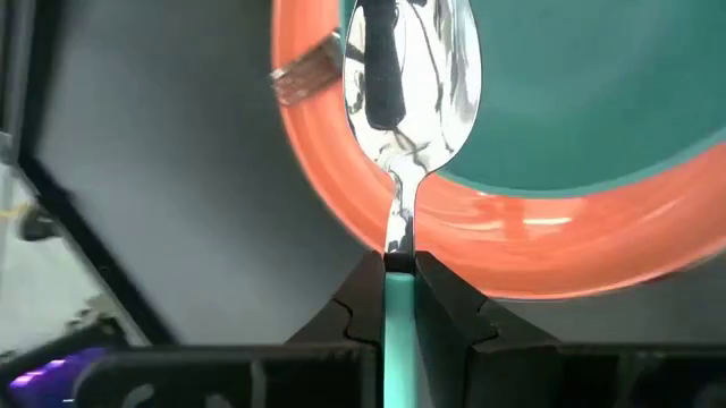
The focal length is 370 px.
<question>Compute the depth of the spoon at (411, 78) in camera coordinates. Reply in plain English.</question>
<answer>It's 9.8 cm away.</answer>
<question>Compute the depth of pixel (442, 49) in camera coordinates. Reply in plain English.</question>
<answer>It's 9.5 cm away.</answer>
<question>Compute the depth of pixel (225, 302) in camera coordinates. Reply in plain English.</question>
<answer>It's 36.5 cm away.</answer>
